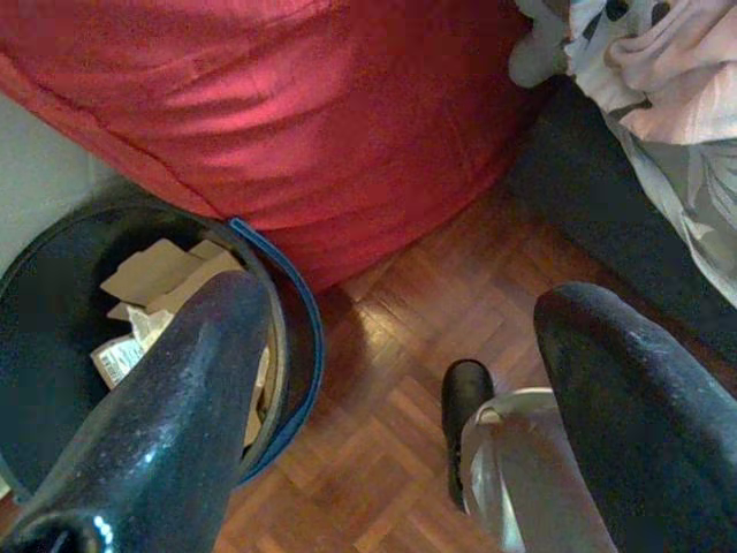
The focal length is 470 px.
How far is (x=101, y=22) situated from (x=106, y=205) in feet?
0.929

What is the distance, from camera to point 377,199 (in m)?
0.506

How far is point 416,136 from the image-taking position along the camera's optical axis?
0.461 meters

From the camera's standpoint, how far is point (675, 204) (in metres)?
0.405

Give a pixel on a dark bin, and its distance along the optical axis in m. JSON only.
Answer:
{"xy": [288, 347], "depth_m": 0.390}

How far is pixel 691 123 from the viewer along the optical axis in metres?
0.272

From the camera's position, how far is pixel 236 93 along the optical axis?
267mm

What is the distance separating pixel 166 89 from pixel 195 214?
182 millimetres

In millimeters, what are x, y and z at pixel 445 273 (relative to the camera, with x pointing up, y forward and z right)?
(2, 661, 108)

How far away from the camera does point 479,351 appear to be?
0.641 metres

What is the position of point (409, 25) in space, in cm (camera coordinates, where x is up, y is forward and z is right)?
(18.6, 34.6, 3.0)

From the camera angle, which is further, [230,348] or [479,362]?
[479,362]

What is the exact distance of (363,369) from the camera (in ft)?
2.160

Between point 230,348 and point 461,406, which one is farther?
point 461,406

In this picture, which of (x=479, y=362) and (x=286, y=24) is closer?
(x=286, y=24)

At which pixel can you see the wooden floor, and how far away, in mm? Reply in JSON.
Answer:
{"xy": [393, 334], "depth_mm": 659}

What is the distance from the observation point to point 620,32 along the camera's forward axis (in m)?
0.311

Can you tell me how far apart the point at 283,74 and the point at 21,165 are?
0.240 meters

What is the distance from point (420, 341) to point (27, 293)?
0.457m
